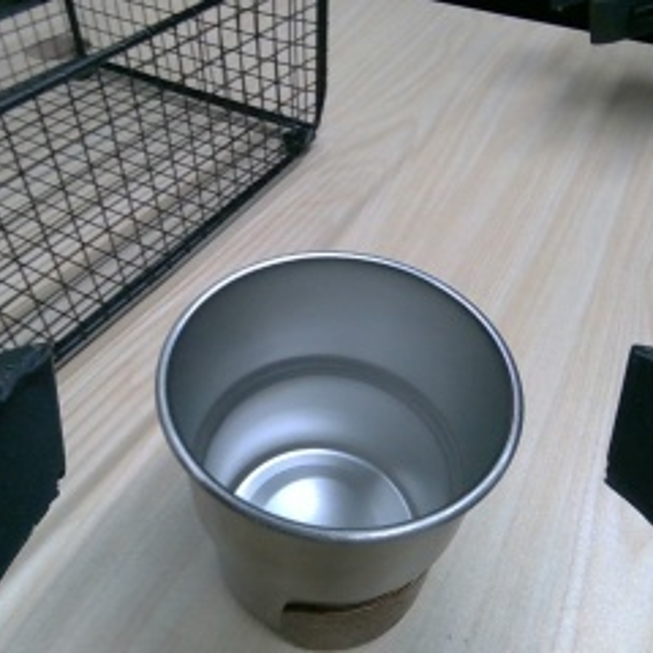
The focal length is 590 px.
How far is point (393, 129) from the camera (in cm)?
37.2
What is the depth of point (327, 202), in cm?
31.8
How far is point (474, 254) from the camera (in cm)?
28.8
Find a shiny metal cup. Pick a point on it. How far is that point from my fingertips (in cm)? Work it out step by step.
Where the fingertips would meet: pixel (333, 366), depth ≈ 11.4 cm
Shiny metal cup: pixel (341, 395), depth ≈ 19.0 cm
Forward = object depth − fingertip depth = 19.0 − 11.4 = 7.6 cm
Right of the fingertips ≈ 0.9 cm
Down from the fingertips ≈ 1.5 cm
Straight-line distance = √(forward² + right² + down²) = √(7.6² + 0.9² + 1.5²) = 7.8 cm
